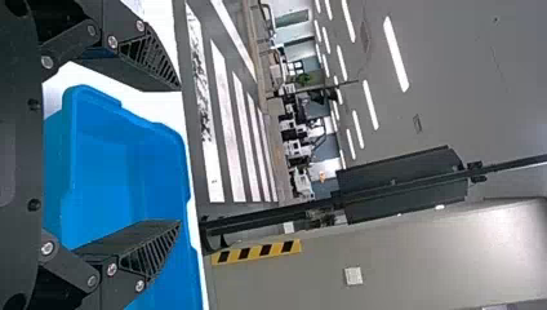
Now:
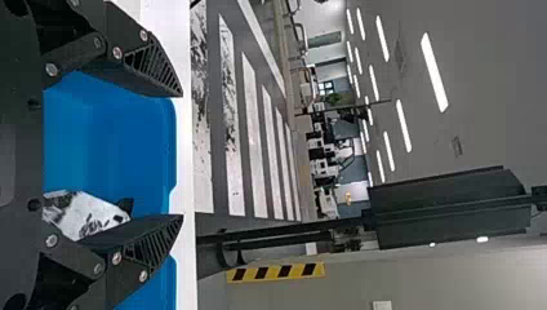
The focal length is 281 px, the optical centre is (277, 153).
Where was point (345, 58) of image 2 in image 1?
[313, 37]
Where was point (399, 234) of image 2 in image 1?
[363, 210]
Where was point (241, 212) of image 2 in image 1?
[221, 198]
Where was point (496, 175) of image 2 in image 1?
[441, 154]
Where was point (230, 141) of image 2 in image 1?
[205, 131]
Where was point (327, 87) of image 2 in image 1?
[296, 66]
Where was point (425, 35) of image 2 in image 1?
[387, 18]
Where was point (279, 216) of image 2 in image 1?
[256, 198]
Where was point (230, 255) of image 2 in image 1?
[213, 239]
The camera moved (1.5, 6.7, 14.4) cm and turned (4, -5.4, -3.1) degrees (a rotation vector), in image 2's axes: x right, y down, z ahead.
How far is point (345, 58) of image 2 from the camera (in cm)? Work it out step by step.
In image 1: (313, 37)
Lens distortion: small
Without the rotation = (313, 37) rotated by (-4, 5.4, 3.1) degrees = (345, 60)
Shift in y = 60 - 58 = 2 px, too small to triangulate
Depth ≈ 779.4 cm
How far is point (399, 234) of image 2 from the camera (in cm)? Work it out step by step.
In image 1: (363, 210)
Lens distortion: small
Without the rotation = (363, 210) rotated by (-4, 5.4, 3.1) degrees = (391, 239)
Shift in x = 391 - 399 = -8 px, too small to triangulate
Depth ≈ 146.0 cm
